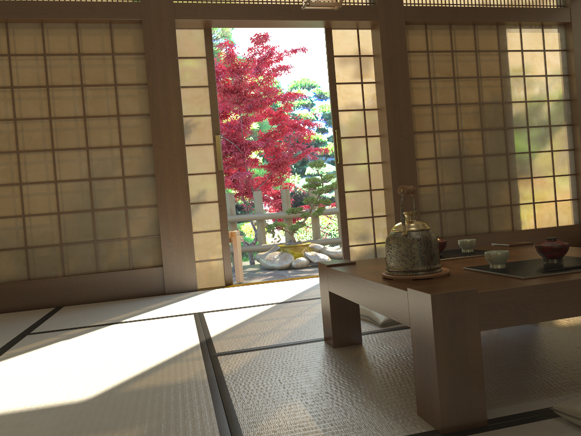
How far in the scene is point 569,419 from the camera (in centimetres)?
124

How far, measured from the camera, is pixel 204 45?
14.3 feet

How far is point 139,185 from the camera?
4119 mm

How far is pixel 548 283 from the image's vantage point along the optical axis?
4.34ft

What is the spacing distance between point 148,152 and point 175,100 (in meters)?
0.48

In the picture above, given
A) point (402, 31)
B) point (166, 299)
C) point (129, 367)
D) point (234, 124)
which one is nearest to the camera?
point (129, 367)

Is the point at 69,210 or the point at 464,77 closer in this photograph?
the point at 69,210

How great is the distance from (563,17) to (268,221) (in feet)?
22.8

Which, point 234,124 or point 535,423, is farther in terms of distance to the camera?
point 234,124

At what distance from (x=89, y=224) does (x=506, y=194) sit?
3.82 metres

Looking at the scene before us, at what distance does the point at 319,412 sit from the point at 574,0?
5.21 m

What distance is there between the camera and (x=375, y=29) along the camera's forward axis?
458 cm

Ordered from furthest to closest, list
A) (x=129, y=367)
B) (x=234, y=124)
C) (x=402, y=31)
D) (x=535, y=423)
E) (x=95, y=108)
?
(x=234, y=124)
(x=402, y=31)
(x=95, y=108)
(x=129, y=367)
(x=535, y=423)

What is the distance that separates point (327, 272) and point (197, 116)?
267cm

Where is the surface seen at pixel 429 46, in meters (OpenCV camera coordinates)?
(1.31, -1.61, 4.72)

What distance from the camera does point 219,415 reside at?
1.49 m

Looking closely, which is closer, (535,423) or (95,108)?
(535,423)

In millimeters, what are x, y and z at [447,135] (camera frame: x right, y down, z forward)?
(1488, -780, 4755)

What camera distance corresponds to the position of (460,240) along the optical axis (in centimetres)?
216

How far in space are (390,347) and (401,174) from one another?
107 inches

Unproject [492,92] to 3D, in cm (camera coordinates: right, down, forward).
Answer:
(195, -122, 487)

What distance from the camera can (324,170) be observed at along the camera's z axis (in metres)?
11.0

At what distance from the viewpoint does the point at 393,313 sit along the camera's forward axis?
1.47 metres
